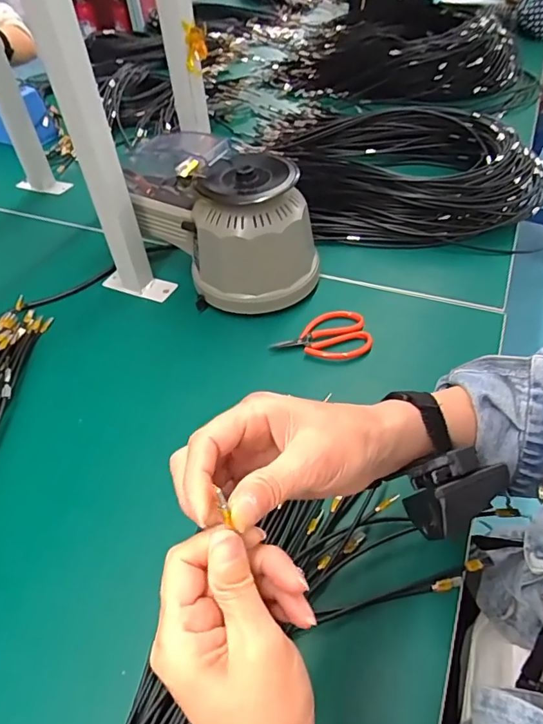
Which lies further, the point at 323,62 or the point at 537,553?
the point at 323,62

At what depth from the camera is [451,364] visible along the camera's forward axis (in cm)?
59.9

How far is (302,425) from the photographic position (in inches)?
10.18

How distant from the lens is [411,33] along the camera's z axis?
3.895ft

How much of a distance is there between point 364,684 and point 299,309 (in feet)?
1.304

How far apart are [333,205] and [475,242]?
21.0 centimetres

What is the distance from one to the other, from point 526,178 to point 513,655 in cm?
61.3

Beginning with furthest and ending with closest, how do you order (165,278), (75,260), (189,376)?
(75,260) > (165,278) > (189,376)

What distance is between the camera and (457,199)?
0.678 m

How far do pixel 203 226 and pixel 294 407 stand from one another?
359mm

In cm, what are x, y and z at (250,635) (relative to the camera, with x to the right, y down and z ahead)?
(-0.9, 11.6, 20.7)

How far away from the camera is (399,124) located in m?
0.865

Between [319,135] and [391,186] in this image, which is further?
[319,135]

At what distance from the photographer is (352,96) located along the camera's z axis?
3.610 ft

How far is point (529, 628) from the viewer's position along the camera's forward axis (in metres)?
0.386

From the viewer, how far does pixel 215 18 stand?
60.12 inches

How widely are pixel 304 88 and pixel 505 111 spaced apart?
0.444m

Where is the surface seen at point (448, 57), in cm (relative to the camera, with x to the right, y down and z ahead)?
(36.0, -61.7, 99.3)

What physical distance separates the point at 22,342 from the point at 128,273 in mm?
154

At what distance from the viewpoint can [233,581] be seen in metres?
0.219

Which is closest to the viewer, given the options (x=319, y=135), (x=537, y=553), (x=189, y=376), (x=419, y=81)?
(x=537, y=553)

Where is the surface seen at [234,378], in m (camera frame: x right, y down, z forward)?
(-0.045, 0.021, 0.600)

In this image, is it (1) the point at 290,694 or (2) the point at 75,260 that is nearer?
(1) the point at 290,694
